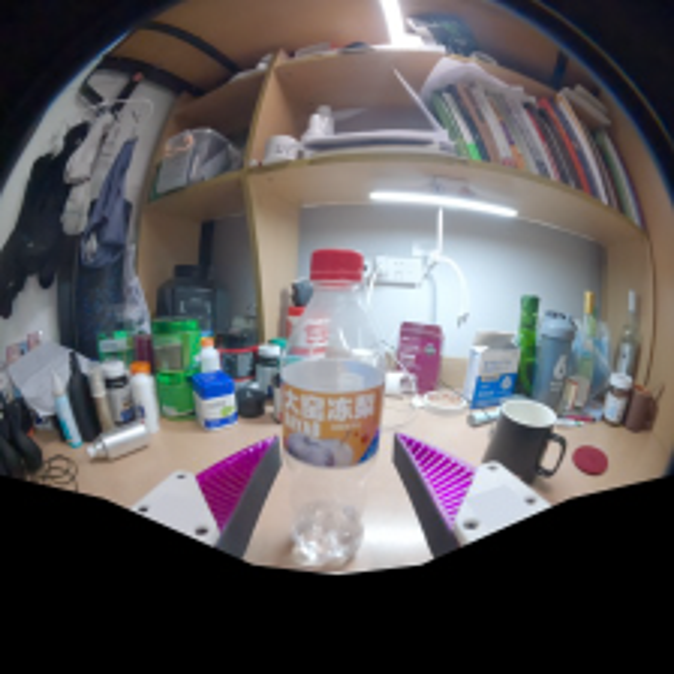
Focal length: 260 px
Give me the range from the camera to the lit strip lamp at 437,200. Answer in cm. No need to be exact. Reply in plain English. The estimated depth of the lit strip lamp at 437,200 from the camera is 43 centimetres.
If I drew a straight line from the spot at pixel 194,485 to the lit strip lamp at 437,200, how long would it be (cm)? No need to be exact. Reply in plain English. The distance from the spot at pixel 194,485 to the lit strip lamp at 437,200 is 53 centimetres.
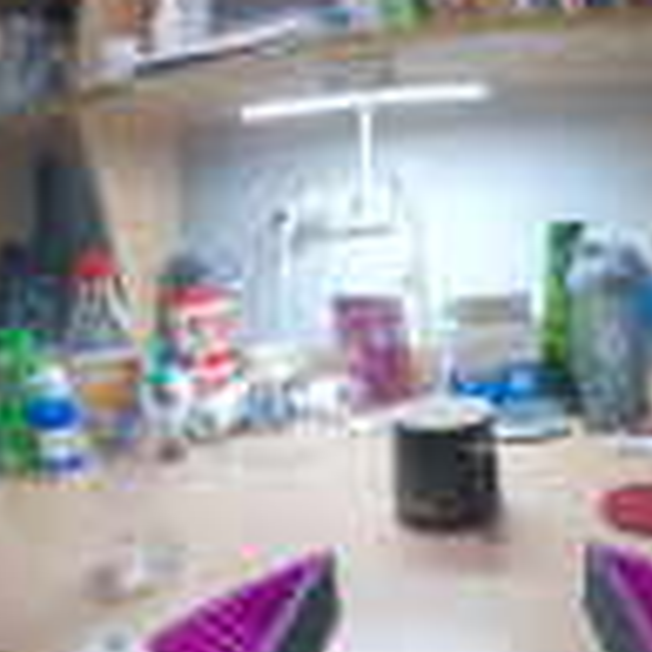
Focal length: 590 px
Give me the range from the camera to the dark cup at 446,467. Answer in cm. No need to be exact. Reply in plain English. The estimated depth of the dark cup at 446,467 from the camera is 46 centimetres.
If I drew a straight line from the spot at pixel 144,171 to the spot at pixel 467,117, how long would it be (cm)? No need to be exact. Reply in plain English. The distance from the spot at pixel 144,171 to the spot at pixel 467,117 is 54 centimetres.
